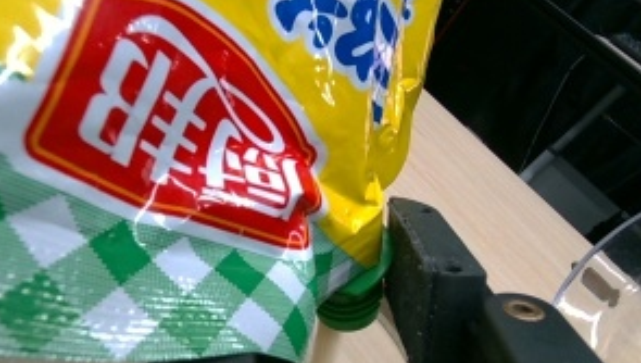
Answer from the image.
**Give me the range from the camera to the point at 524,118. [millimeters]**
Roughly 1779 mm

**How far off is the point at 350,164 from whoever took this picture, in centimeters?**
Roughly 8.3 cm

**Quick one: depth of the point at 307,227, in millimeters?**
Roughly 75 mm

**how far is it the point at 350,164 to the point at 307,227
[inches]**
Roughly 0.6 in

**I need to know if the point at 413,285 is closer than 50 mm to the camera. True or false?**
False

